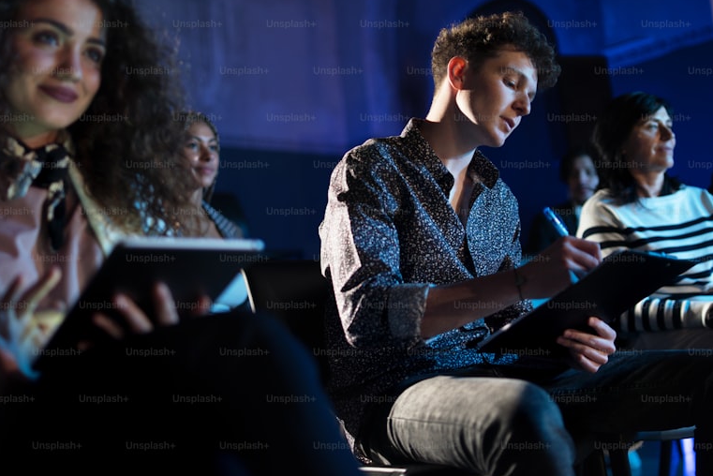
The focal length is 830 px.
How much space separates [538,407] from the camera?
47.3 inches

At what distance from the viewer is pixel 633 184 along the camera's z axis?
243cm

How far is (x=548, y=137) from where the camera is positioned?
587 centimetres

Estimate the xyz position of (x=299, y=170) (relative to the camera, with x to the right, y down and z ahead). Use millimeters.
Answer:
(-408, -485, 5877)

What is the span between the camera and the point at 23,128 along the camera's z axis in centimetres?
112

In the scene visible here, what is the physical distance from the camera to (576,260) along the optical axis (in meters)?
1.36

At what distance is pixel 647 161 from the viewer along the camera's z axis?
244 centimetres

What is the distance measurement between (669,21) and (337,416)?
14.5 feet

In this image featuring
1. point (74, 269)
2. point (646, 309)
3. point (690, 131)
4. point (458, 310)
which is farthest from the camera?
point (690, 131)

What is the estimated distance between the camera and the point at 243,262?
996 mm

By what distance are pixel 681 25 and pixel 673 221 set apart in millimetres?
3144

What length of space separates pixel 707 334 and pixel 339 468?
5.04 ft

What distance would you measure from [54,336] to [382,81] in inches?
218

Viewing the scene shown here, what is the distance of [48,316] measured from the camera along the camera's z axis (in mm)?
1035

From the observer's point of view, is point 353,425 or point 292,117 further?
point 292,117

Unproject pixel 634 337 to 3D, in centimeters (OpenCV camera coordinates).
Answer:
(76, 27, 227)

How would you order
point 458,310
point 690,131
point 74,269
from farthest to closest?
point 690,131, point 458,310, point 74,269

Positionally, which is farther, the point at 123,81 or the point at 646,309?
the point at 646,309

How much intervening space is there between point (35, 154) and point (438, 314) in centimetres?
68

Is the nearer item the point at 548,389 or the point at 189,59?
the point at 548,389

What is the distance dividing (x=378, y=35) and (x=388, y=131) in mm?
739

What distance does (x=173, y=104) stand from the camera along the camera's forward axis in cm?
135

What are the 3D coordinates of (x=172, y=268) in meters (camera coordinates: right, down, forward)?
(-0.21, 0.04, 0.96)
